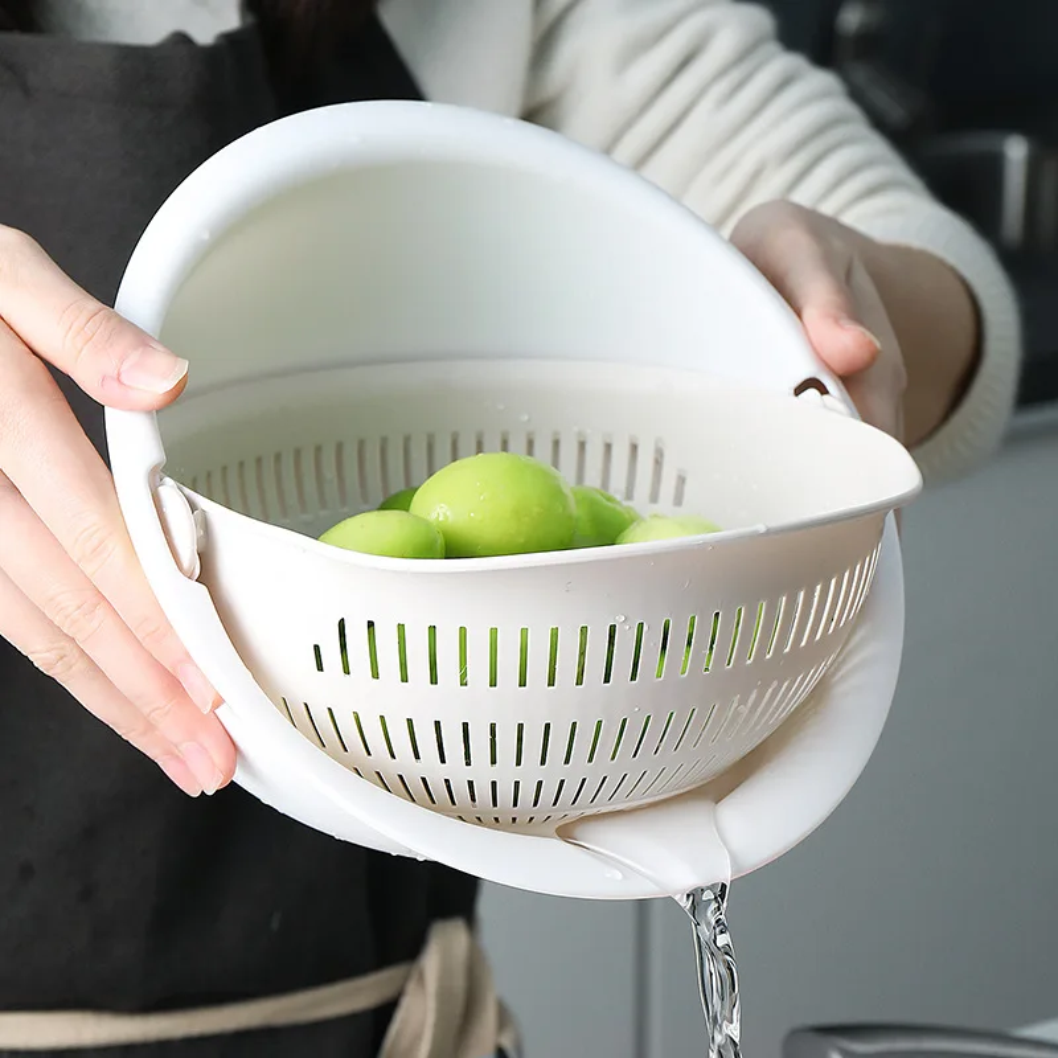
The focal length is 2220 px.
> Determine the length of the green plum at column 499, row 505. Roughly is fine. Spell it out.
Forty-seven millimetres.
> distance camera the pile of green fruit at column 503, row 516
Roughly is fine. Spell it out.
Six hundred thirty-two millimetres.
